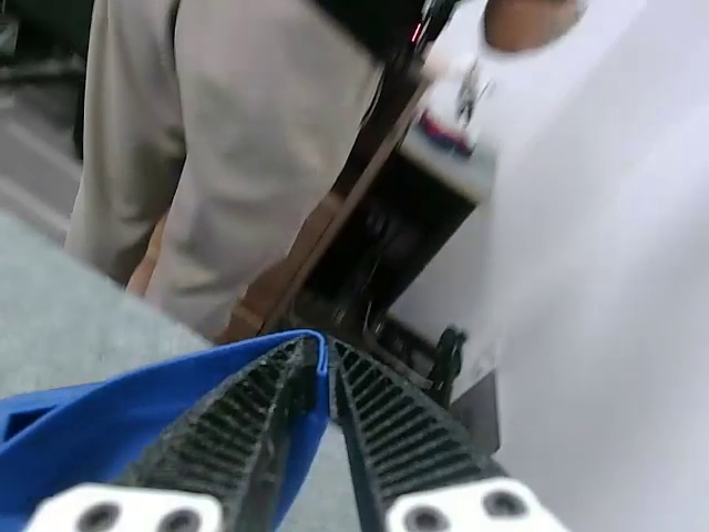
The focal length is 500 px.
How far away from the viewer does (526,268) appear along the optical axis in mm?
1102

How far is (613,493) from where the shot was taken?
23.03 inches

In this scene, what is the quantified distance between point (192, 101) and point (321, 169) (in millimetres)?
168

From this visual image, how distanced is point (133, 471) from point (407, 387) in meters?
0.053

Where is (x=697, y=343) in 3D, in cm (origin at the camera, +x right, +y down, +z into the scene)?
(40.8, 9.9, 58.9)

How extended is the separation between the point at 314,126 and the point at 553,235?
0.670 metres

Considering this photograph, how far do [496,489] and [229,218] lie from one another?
610 millimetres

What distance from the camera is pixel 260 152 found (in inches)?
23.12

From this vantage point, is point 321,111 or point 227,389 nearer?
point 227,389

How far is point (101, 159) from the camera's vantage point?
2.267ft

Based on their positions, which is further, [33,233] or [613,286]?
[613,286]

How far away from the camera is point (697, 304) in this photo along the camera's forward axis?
2.031ft

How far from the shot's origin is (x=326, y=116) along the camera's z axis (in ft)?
1.893

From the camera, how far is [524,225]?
1181mm

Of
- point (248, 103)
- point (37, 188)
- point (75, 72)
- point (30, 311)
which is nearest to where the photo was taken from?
point (30, 311)

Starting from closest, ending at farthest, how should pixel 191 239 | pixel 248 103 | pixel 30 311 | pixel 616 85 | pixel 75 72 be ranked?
pixel 30 311 < pixel 248 103 < pixel 191 239 < pixel 616 85 < pixel 75 72

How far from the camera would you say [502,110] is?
4.656 feet

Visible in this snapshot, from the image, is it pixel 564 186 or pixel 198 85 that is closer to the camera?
pixel 198 85

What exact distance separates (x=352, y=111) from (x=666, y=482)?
0.525 meters

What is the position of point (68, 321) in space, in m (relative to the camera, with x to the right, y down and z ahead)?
(-0.238, 0.054, 0.430)

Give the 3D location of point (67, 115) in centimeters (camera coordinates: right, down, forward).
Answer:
(-96.1, -48.6, 173.0)

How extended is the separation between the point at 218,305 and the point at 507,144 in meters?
0.935

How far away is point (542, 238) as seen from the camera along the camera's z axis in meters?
1.089
